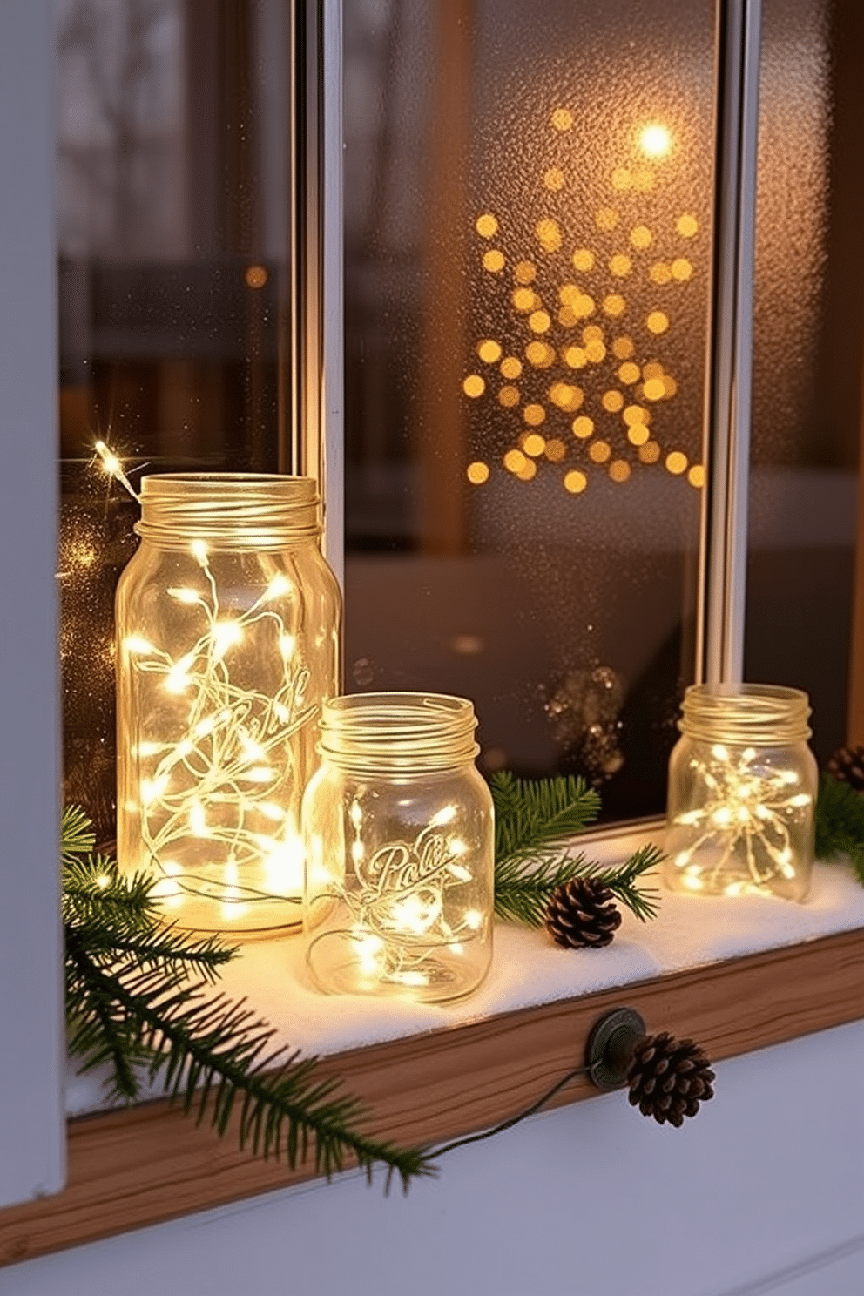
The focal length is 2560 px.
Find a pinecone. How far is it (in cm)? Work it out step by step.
Location: (669, 1078)
Opposite edges: (658, 1035), (680, 1123)
Span in pixels = sqrt((680 - 658)**2 + (1123 - 1035)**2) = 91 px
Actual span ~ 3.5 cm
Distance from the camera = focal length * actual span / span in pixels = 2560 * 3.5 / 91 = 98.5 cm
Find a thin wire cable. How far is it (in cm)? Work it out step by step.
Location: (513, 1118)
Opposite edges: (430, 1157), (587, 1072)
Span in pixels = sqrt((587 - 430)**2 + (1157 - 1072)**2) = 179 px
Actual span ~ 6.9 cm
Distance from the camera = focal length * actual span / span in pixels = 2560 * 6.9 / 179 = 98.7 cm
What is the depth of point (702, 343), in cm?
120.0
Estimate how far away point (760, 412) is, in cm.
122.9
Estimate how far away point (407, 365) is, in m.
1.096
